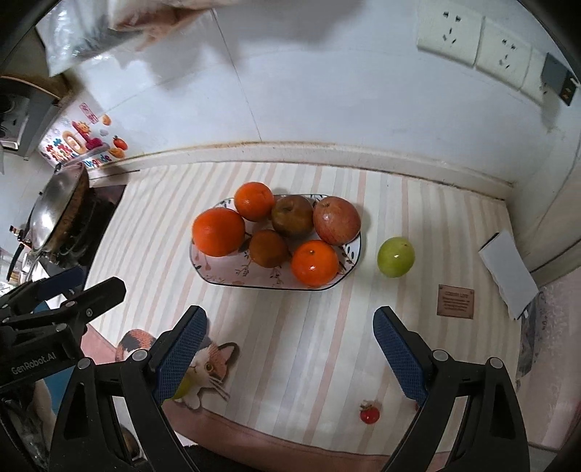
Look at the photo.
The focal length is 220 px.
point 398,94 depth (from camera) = 24.5 centimetres
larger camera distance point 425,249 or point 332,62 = point 425,249
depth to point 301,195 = 33.6 centimetres
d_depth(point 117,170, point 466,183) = 24.4 centimetres
